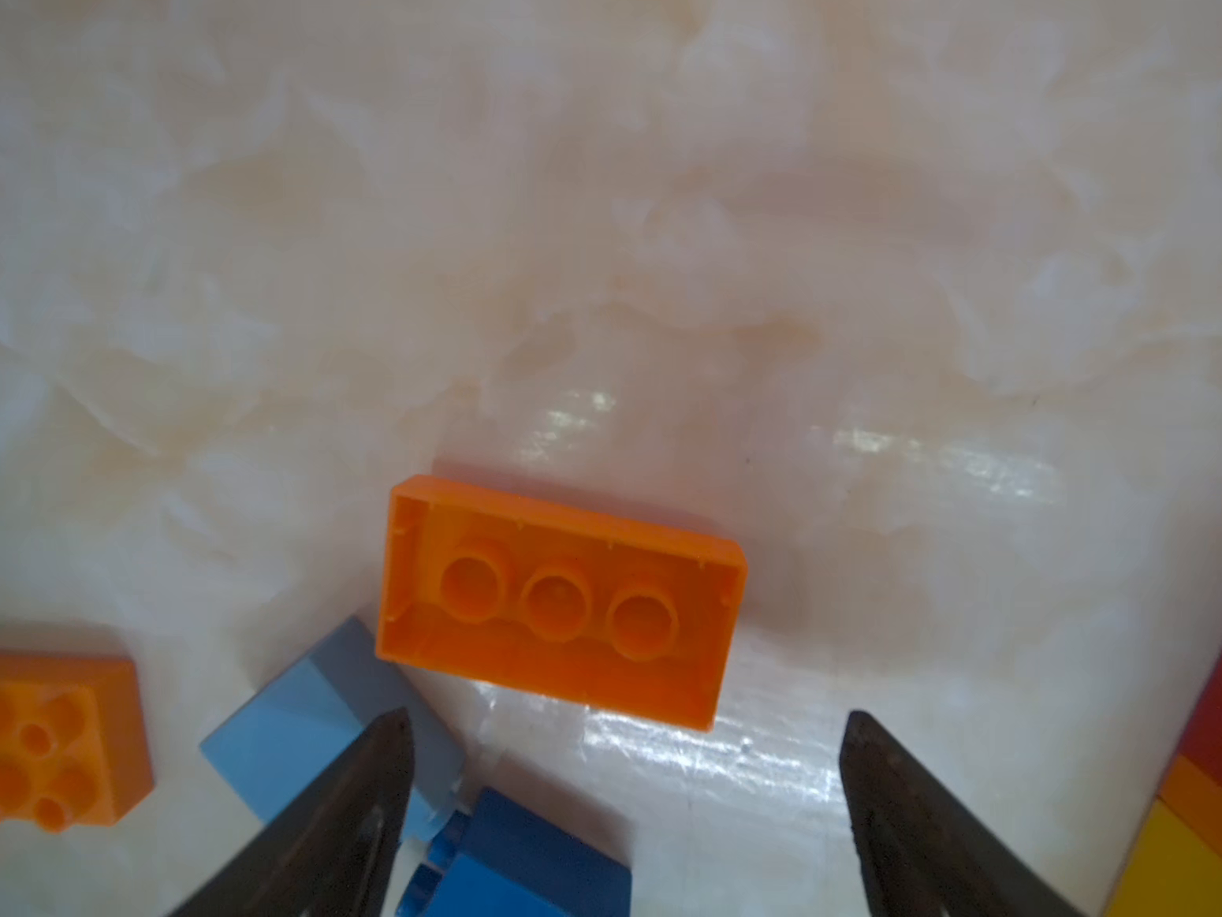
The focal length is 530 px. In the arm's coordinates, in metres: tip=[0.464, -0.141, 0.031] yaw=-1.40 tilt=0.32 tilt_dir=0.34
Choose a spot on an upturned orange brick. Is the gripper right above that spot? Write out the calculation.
Upturned orange brick: pixel (564, 606)
Spot straight below the gripper: (627, 723)
Offset right in the picture ≈ -0.013 m
Offset up in the picture ≈ 0.018 m
Picture right, in the arm's axes = (cos(yaw), sin(yaw)) = (cos(-1.40), sin(-1.40)) = (0.170, -0.985)
Picture up, in the arm's axes = (-sin(yaw), cos(yaw)) = (0.985, 0.170)
Move = offset right * picture right + offset up * picture up = -0.013 * (0.170, -0.985) + 0.018 * (0.985, 0.170) = (0.016, 0.016) m
Goal = tip + move = (0.464, -0.141) + (0.016, 0.016) = (0.480, -0.125) m
Length of the move = sqrt(0.016^2 + 0.016^2) = 0.023 m
Lined up (within 0.02 m)? 0.023 >= 0.02, so no
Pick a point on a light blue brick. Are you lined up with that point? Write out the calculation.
Light blue brick: pixel (306, 729)
Spot straight below the gripper: (627, 723)
Offset right in the picture ≈ -0.063 m
Offset up in the picture ≈ -0.004 m
Picture right, in the arm's axes = (cos(yaw), sin(yaw)) = (cos(-1.40), sin(-1.40)) = (0.170, -0.985)
Picture up, in the arm's axes = (-sin(yaw), cos(yaw)) = (0.985, 0.170)
Move = offset right * picture right + offset up * picture up = -0.063 * (0.170, -0.985) + (-0.004) * (0.985, 0.170) = (-0.015, 0.061) m
Goal = tip + move = (0.464, -0.141) + (-0.015, 0.061) = (0.449, -0.080) m
Length of the move = sqrt((-0.015)^2 + 0.061^2) = 0.063 m
Lined up (within 0.02 m)? 0.063 >= 0.02, so no
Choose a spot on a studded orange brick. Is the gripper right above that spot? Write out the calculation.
Studded orange brick: pixel (1, 740)
Spot straight below the gripper: (627, 723)
Offset right in the picture ≈ -0.136 m
Offset up in the picture ≈ -0.014 m
Picture right, in the arm's axes = (cos(yaw), sin(yaw)) = (cos(-1.40), sin(-1.40)) = (0.170, -0.985)
Picture up, in the arm's axes = (-sin(yaw), cos(yaw)) = (0.985, 0.170)
Move = offset right * picture right + offset up * picture up = -0.136 * (0.170, -0.985) + (-0.014) * (0.985, 0.170) = (-0.037, 0.132) m
Goal = tip + move = (0.464, -0.141) + (-0.037, 0.132) = (0.427, -0.009) m
Length of the move = sqrt((-0.037)^2 + 0.132^2) = 0.137 m
Lined up (within 0.02 m)? 0.137 >= 0.02, so no
